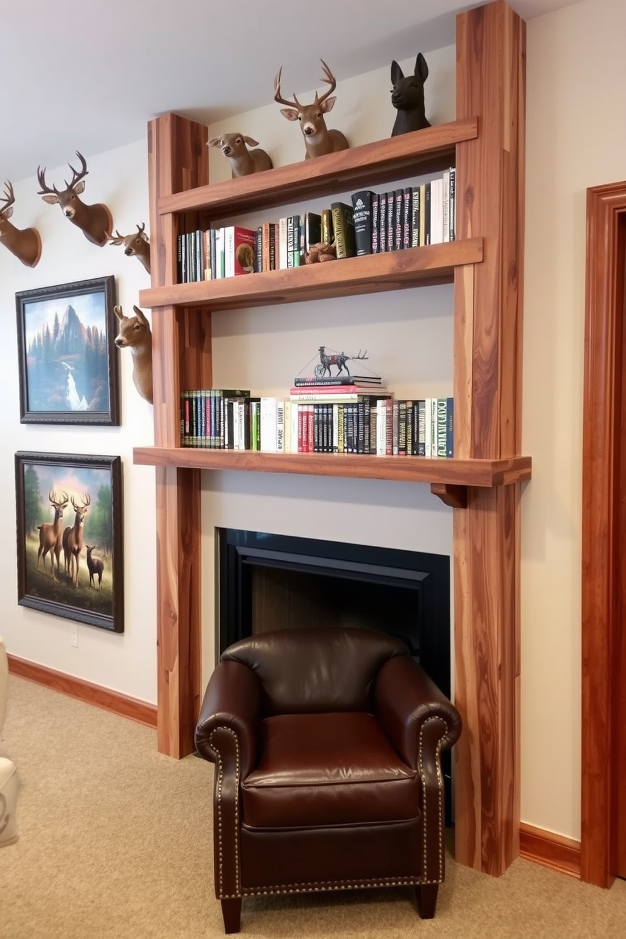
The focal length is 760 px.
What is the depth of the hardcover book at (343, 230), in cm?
253.1
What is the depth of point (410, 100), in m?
2.383
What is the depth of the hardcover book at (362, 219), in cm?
245.9
